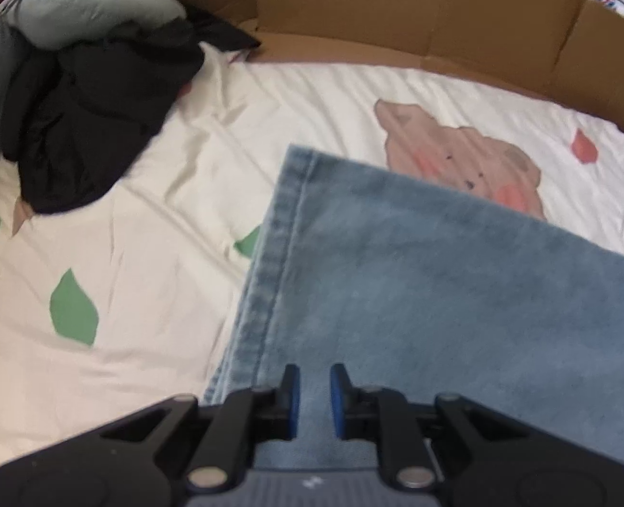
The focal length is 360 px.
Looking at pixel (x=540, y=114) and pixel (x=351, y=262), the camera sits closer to pixel (x=351, y=262).
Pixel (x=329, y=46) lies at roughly 51 centimeters from the camera.
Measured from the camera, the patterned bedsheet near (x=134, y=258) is 28 centimeters away.
